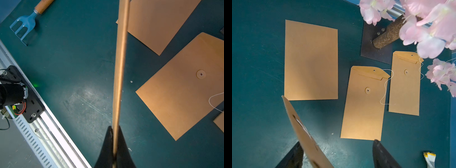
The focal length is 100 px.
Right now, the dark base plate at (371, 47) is 38.8 cm from the gripper tips.
